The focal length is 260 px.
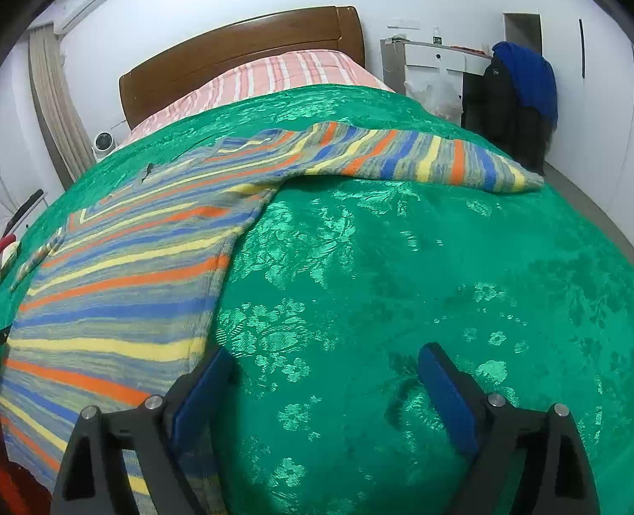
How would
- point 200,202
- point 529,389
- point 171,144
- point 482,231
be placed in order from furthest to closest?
point 171,144
point 200,202
point 482,231
point 529,389

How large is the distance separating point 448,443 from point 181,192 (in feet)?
1.022

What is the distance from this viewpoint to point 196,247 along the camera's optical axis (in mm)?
166

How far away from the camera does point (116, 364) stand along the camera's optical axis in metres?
0.104

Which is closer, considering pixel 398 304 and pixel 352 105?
pixel 398 304

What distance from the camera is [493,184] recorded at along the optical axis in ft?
0.562

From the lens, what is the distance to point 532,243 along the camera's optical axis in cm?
12.2

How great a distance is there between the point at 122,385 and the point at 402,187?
0.737 ft

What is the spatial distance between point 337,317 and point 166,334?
9.0 centimetres

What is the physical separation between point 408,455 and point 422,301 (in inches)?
2.85

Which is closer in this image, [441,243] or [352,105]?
[441,243]

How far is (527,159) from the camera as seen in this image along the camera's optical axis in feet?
4.015

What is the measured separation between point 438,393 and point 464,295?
0.057 meters

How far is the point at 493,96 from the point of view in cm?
106.3

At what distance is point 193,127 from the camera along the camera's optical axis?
0.649m

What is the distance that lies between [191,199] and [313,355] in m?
0.203

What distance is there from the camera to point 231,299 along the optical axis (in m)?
0.136

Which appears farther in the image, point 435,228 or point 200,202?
point 200,202

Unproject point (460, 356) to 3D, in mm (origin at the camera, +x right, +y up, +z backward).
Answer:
(63, -42, -94)

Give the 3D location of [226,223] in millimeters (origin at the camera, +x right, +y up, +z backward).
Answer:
(-67, 26, -184)

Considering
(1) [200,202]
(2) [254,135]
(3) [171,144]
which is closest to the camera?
(1) [200,202]

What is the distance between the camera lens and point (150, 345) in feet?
0.367

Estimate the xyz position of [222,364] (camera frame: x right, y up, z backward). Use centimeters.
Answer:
(-4.0, -4.4, -9.7)
